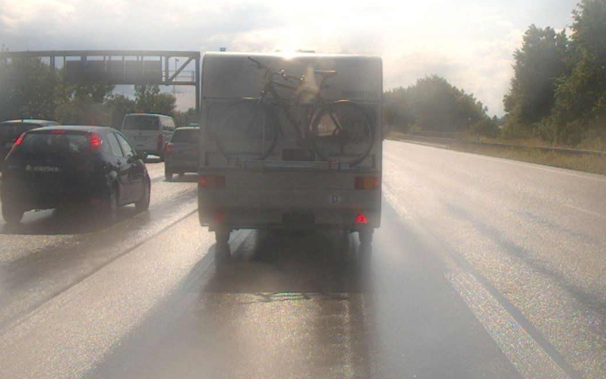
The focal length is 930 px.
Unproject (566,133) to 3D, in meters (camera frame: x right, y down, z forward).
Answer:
(14.58, -2.92, 50.90)

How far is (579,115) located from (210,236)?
160 feet

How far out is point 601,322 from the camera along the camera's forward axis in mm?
7500

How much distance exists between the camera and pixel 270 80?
1045 centimetres

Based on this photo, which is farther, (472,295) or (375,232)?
(375,232)

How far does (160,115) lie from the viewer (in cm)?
4034

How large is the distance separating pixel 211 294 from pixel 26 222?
7.28m

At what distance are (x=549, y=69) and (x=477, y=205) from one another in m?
49.2

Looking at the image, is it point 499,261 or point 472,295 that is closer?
point 472,295

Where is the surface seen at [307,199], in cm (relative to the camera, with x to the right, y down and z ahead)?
(5, 11, 1072)

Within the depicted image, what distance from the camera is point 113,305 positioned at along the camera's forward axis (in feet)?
27.0

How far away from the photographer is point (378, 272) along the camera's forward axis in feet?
34.6

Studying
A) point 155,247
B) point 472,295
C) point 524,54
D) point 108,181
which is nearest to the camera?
point 472,295

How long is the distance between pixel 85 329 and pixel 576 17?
4208cm

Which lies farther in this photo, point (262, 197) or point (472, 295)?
point (262, 197)

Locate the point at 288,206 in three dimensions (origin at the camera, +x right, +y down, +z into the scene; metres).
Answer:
(-0.16, 0.18, 10.60)

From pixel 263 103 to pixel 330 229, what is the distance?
5.76 feet

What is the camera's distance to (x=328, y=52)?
11.0 m

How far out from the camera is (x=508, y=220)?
622 inches

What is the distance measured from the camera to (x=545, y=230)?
1417cm

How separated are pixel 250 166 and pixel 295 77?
3.55 ft

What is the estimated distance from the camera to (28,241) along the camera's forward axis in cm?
1257

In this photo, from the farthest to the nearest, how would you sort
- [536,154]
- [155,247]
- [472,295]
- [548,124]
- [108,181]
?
[548,124]
[536,154]
[108,181]
[155,247]
[472,295]
